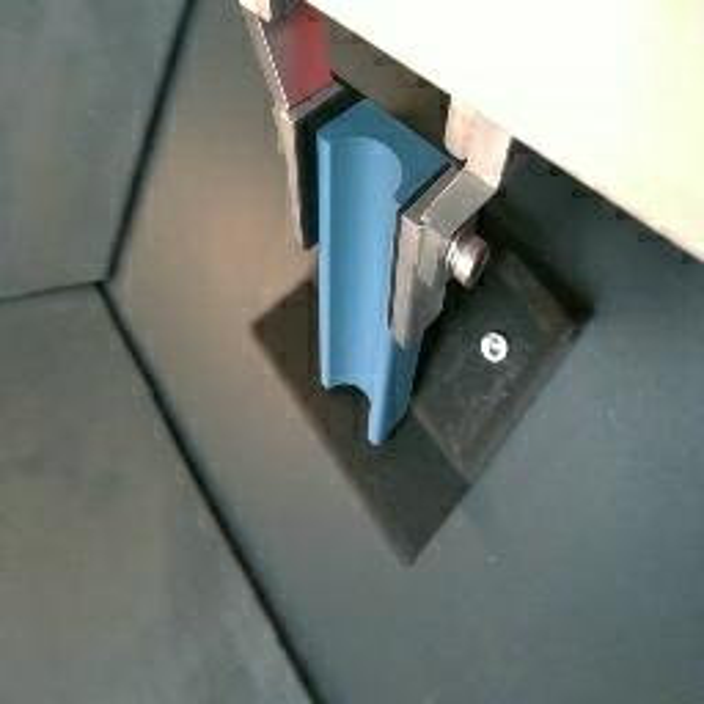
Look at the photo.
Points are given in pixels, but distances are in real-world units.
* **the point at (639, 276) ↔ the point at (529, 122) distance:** 12.4 centimeters.
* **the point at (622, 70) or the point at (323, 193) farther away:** The point at (323, 193).
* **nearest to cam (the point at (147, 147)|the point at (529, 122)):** The point at (529, 122).
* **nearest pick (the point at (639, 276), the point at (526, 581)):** The point at (639, 276).
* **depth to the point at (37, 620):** 27.6 centimeters.
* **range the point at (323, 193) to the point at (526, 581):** 15.7 centimeters.
